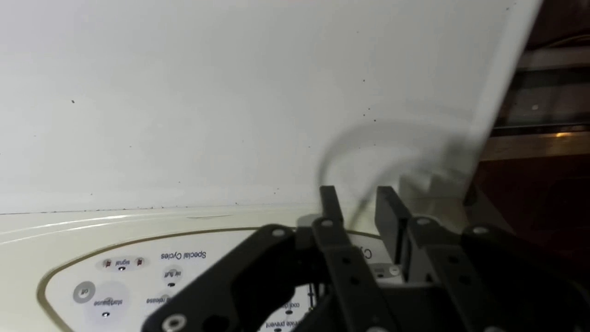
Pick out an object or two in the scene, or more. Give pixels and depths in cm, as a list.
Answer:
- panel [133,286]: 30.2 cm

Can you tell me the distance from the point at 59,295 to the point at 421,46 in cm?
37.0

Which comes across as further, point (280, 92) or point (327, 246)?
point (280, 92)

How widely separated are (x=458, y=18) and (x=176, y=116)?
0.235 metres

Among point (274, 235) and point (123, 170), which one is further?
point (123, 170)

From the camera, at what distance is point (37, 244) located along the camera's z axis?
32.1 cm

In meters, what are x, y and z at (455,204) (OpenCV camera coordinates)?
(0.169, 0.039, 0.361)

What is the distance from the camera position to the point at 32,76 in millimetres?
259

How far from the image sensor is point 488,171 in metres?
1.373

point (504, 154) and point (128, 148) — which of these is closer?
point (128, 148)

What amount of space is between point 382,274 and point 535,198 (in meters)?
1.495

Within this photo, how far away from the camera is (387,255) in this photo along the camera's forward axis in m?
0.328

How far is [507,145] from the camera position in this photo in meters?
1.309

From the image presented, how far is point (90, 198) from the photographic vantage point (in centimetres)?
33.0

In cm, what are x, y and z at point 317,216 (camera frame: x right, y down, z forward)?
(2.1, 4.9, 34.7)

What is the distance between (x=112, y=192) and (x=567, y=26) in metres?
1.327

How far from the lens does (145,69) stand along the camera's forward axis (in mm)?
261

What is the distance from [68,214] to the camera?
13.27 inches
